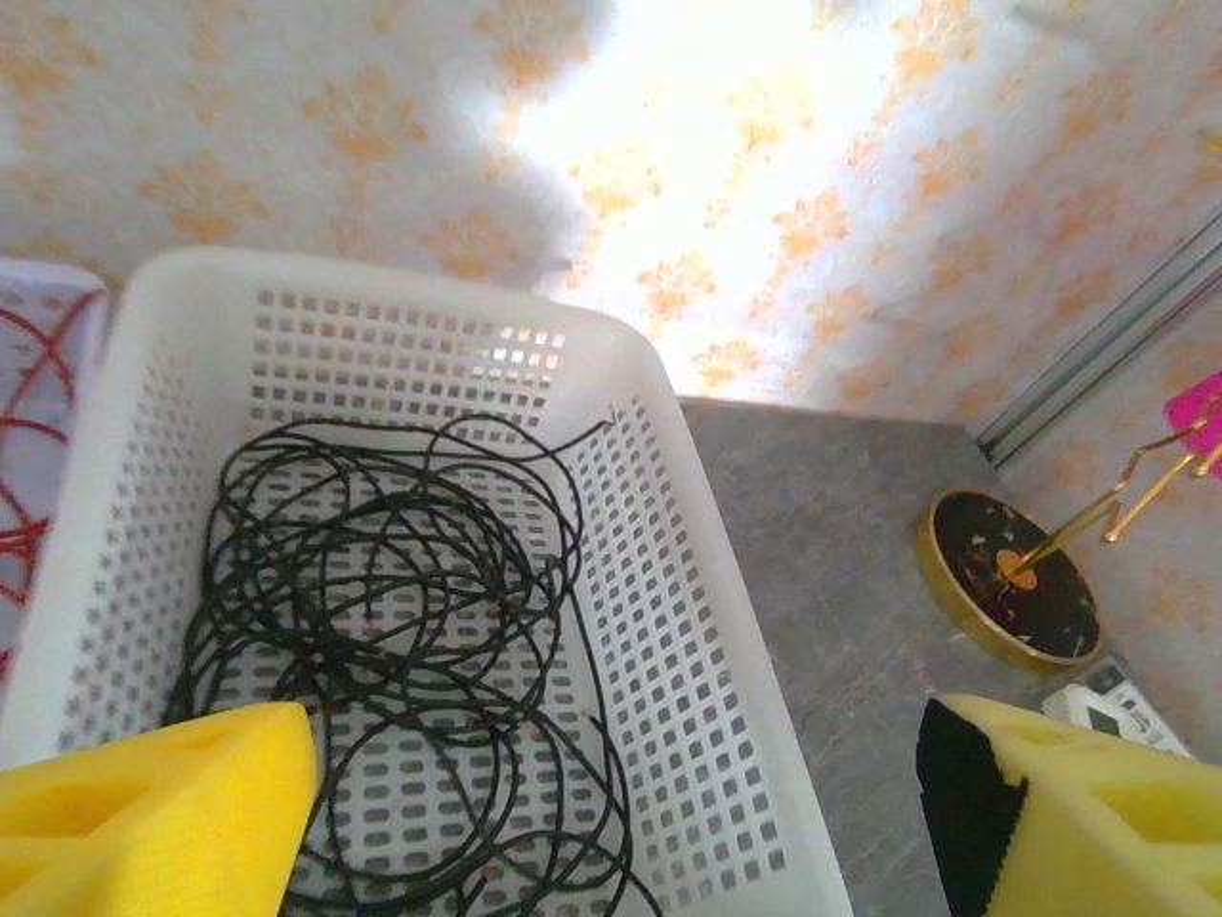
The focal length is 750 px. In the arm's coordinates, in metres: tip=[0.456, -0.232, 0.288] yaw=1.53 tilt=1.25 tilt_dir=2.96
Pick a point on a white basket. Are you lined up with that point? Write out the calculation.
White basket: pixel (235, 344)
Spot straight below the gripper: below the picture
Offset right in the picture ≈ -0.121 m
Offset up in the picture ≈ 0.263 m
Picture right, in the arm's axes = (cos(yaw), sin(yaw)) = (cos(1.53), sin(1.53)) = (0.041, 0.999)
Picture up, in the arm's axes = (-sin(yaw), cos(yaw)) = (-0.999, 0.041)
Move = offset right · picture right + offset up · picture up = -0.121 · (0.041, 0.999) + 0.263 · (-0.999, 0.041) = (-0.268, -0.110) m
Target = tip + move = (0.456, -0.232) + (-0.268, -0.110) = (0.188, -0.342) m
Length of the move = √((-0.268)² + (-0.110)²) = 0.290 m
Lined up (within 0.02 m)? 0.290 ≥ 0.02, so no
